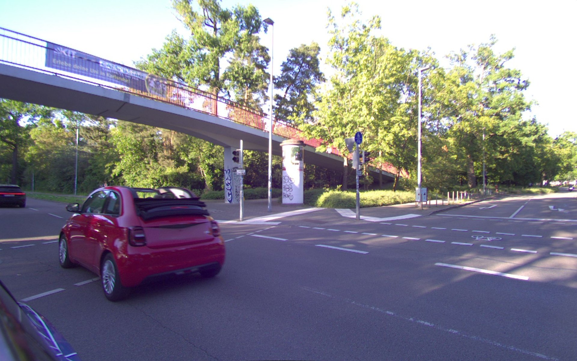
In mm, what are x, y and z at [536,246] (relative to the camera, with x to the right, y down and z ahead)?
(6508, 1668, 7723)

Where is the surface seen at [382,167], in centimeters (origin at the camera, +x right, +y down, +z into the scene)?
(1055, -123, 3227)

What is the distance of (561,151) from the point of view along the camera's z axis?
55978 millimetres

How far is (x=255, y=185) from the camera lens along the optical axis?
3267cm

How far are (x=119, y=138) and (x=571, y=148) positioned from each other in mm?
74073

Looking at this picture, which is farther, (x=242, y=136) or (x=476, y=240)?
(x=242, y=136)

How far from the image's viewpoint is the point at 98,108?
14.2 meters

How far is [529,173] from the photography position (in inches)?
2878

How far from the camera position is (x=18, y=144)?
5775cm

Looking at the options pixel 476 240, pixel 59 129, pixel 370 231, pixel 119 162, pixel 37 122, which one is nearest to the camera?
pixel 476 240

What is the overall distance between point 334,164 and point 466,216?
15377 mm

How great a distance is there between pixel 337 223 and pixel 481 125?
2803 centimetres

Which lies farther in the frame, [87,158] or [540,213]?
[87,158]

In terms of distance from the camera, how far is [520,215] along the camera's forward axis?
15.0m

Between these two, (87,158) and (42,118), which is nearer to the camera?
(87,158)

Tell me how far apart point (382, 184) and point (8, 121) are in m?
63.7

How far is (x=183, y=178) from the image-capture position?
2923cm

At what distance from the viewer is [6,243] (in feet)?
25.0

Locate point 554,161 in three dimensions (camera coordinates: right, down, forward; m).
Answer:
(52.29, -3.30, 57.87)

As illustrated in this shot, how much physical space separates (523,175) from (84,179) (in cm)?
9203

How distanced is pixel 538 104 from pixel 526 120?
3.50m

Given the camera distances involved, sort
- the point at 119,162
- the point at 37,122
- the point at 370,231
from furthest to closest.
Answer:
the point at 37,122
the point at 119,162
the point at 370,231

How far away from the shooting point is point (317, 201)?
63.5ft
